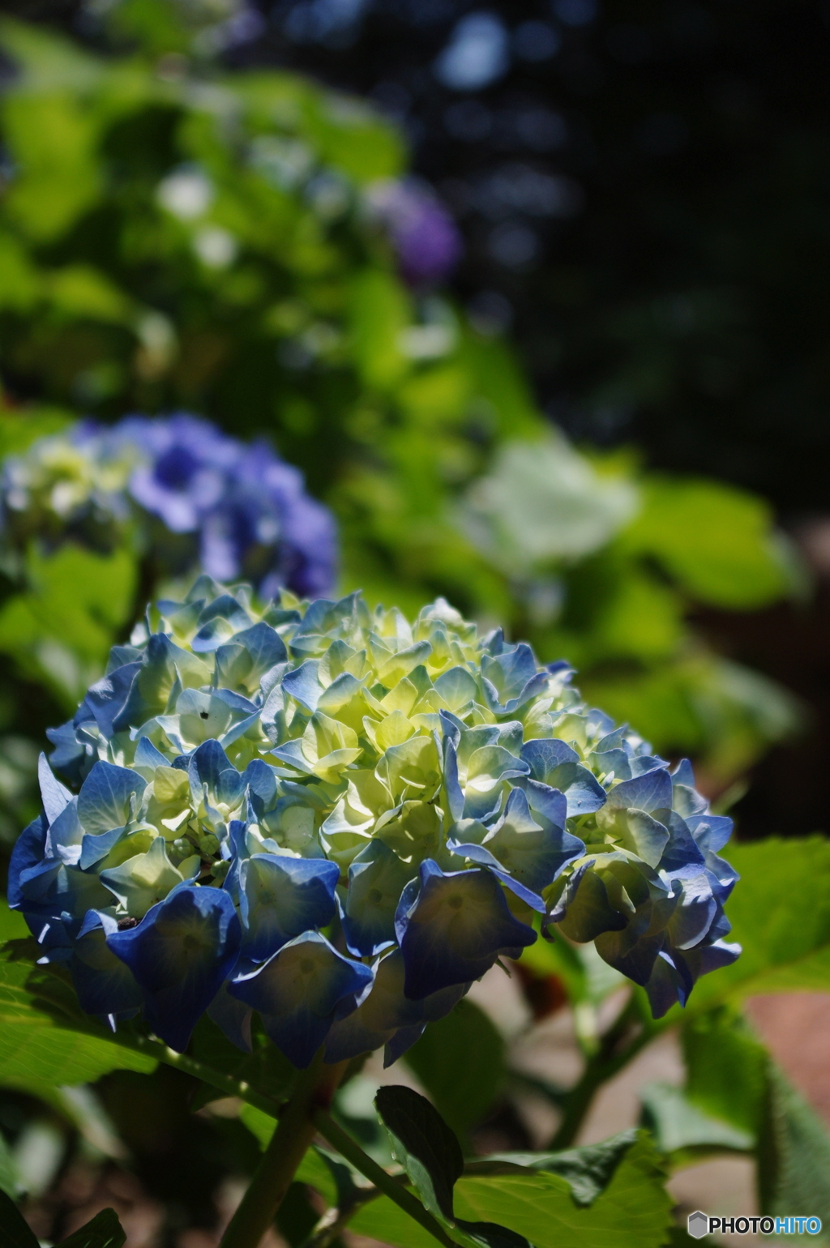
the depth at the green leaf at (x=566, y=1164) (millimetres)?
353 mm.
The cup-shaped blue petal at (x=181, y=957): how wide (millimetres)?
29 mm.
